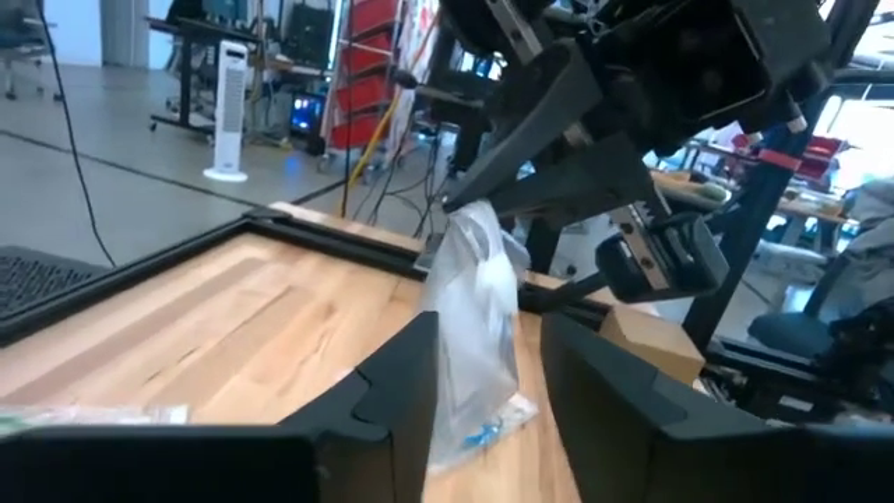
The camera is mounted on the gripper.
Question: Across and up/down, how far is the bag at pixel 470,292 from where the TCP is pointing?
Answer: 0.2 in left, then 0.1 in up

